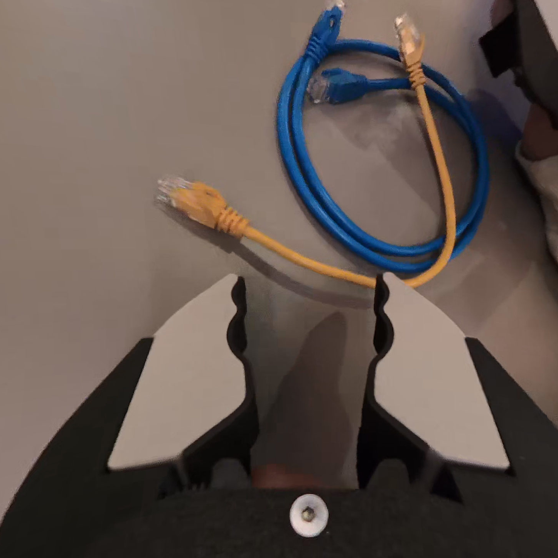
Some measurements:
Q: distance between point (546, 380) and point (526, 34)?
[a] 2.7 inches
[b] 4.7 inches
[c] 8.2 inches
c
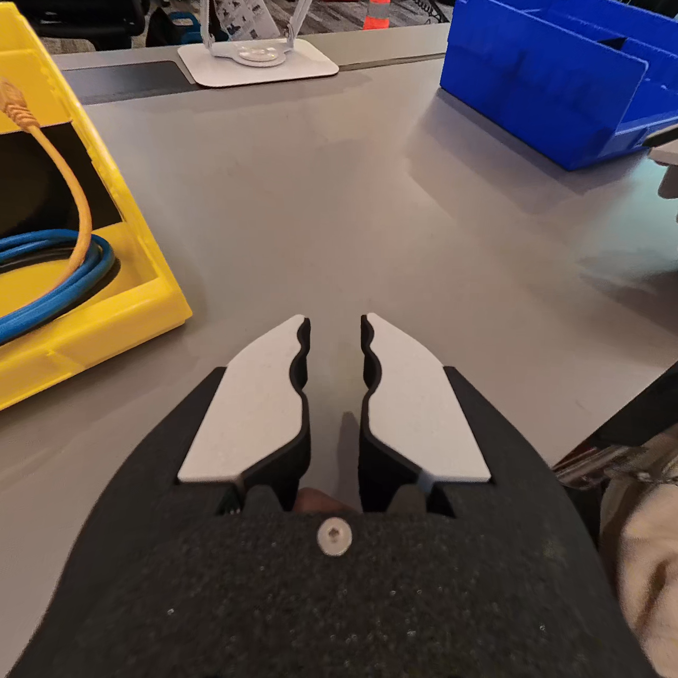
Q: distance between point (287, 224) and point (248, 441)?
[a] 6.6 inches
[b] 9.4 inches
b
